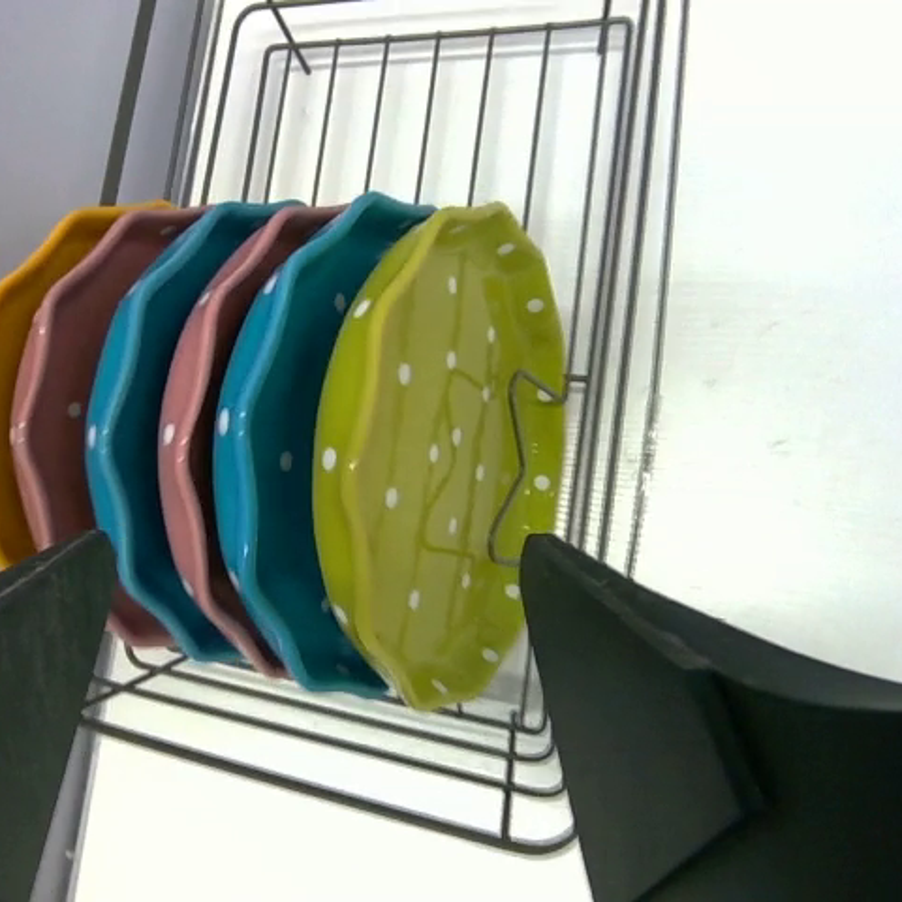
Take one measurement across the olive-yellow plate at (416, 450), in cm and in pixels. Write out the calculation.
Physical size ~ 18.2 cm
Edge pixels: (439, 213), (439, 705)
Size in pixels = 705 - 213 = 492 px
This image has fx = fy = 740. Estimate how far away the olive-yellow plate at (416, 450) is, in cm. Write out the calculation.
Depth = focal length * physical size / size in pixels = 740 * 18.2 / 492 = 27.4 cm
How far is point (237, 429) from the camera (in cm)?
22.2
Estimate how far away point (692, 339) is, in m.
0.37
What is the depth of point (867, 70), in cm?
35.8
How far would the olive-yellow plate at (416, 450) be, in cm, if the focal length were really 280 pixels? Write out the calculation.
Depth = focal length * physical size / size in pixels = 280 * 18.2 / 492 = 10.4 cm
